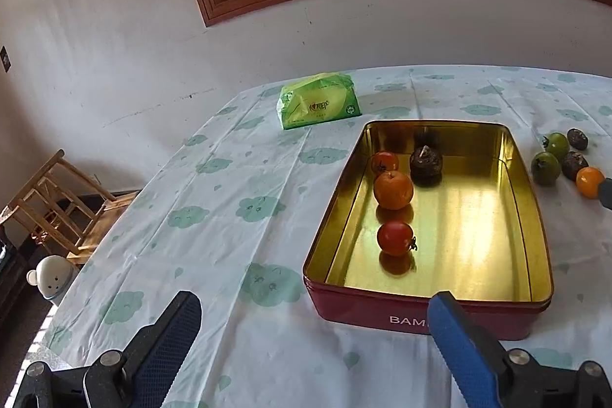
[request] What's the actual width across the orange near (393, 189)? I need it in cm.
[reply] About 4.0 cm.
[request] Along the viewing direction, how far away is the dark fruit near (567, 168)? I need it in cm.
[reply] About 26.3 cm.
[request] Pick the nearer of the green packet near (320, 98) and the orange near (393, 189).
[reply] The orange.
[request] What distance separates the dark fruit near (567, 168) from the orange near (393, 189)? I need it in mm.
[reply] About 229 mm.
